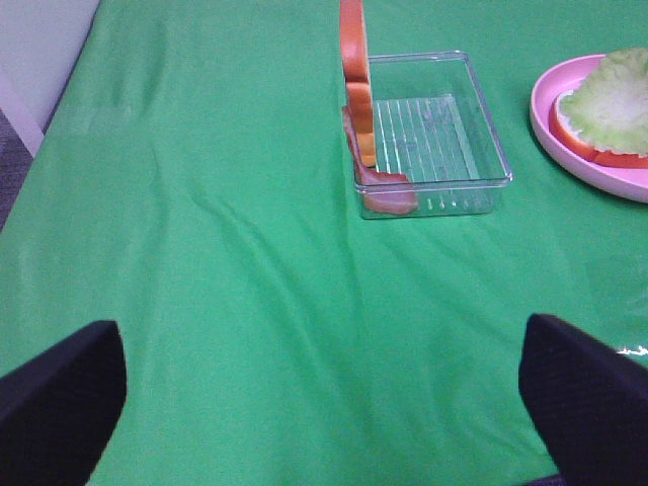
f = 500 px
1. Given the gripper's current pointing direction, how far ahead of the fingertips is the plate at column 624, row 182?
0.312 m
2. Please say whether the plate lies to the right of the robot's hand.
yes
